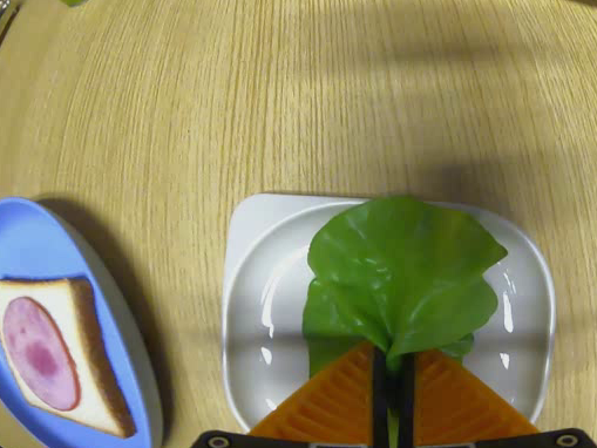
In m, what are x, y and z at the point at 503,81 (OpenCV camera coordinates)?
(0.098, -0.080, 0.156)

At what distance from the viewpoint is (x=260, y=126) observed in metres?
0.190

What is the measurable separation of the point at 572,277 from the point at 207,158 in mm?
191

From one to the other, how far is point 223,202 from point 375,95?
0.096 metres

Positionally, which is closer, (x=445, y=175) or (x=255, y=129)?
(x=445, y=175)

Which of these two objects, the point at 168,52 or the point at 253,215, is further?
the point at 168,52

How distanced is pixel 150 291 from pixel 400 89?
17.5 centimetres

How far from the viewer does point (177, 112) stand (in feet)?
0.674

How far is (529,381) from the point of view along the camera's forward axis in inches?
5.33

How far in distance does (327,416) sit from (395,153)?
0.130 metres

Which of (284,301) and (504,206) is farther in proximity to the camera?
(284,301)

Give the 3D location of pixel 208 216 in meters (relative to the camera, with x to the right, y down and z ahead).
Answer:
(-0.046, -0.004, 0.191)

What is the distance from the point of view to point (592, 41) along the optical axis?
142 millimetres

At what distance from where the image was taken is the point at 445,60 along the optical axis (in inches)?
6.53

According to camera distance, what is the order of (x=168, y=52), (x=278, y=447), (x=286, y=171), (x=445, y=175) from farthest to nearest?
(x=168, y=52), (x=286, y=171), (x=445, y=175), (x=278, y=447)

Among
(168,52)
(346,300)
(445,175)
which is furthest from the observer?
(168,52)

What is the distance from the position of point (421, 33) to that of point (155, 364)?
249mm

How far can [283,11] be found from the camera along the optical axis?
19.7cm

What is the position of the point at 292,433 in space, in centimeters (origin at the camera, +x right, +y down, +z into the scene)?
(-0.6, 6.3, 8.8)

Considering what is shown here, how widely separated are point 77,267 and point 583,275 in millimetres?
257

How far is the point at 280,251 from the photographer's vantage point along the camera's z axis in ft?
0.575

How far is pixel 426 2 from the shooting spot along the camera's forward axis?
0.563ft

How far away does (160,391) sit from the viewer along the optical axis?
190 mm
